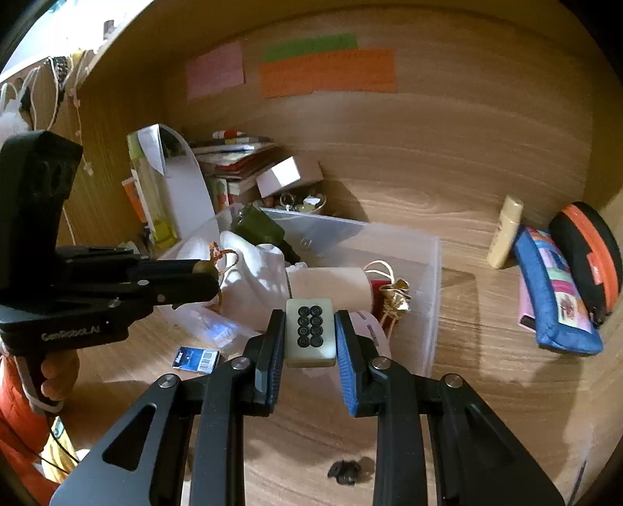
[request] Report the depth value at the cream tube at x=506, y=233. (in metres) Number only.
[reply] 0.227
[request] Report the depth value at the blue card at x=197, y=358. (in metres) Number only.
[reply] 0.202
[request] Report the depth value at the cream mahjong tile at x=310, y=333. (in metres) Number only.
[reply] 0.109
[request] Report the depth value at the white box at x=287, y=174. (in metres) Number only.
[reply] 0.304
[request] Report the depth value at the dark green bottle at x=260, y=229. (in metres) Number only.
[reply] 0.253
[request] Report the depth value at the white roll at x=331, y=288. (in metres) Number only.
[reply] 0.189
[request] Depth comparison between the surface at x=252, y=292 and the surface at x=259, y=111: which is farther?
[reply] surface at x=259, y=111
